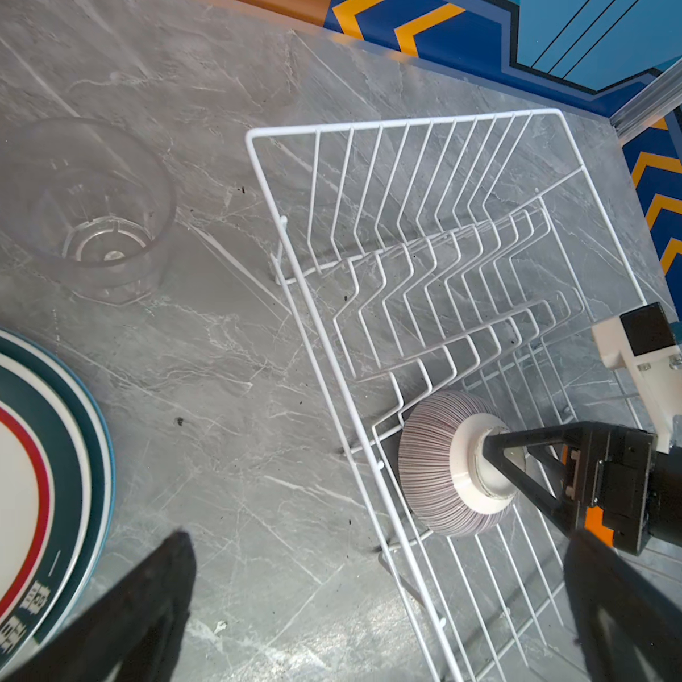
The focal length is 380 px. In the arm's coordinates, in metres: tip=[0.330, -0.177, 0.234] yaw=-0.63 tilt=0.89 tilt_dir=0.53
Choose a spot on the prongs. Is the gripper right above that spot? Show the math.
Prongs: pixel (446, 277)
Going straight down, the gripper lands at: (246, 502)
Gap right in the picture ≈ 0.188 m
Gap up in the picture ≈ 0.207 m
Picture right, in the arm's axes = (cos(yaw), sin(yaw)) = (cos(-0.63), sin(-0.63)) = (0.808, -0.589)
Picture up, in the arm's axes = (-sin(yaw), cos(yaw)) = (0.589, 0.808)
Move = gap right × picture right + gap up × picture up = 0.188 × (0.808, -0.589) + 0.207 × (0.589, 0.808) = (0.274, 0.057) m
Goal = tip + move = (0.330, -0.177) + (0.274, 0.057) = (0.604, -0.120) m
Length of the move = √(0.274² + 0.057²) = 0.280 m
Lined up (within 0.02 m)? 0.280 ≥ 0.02, so no
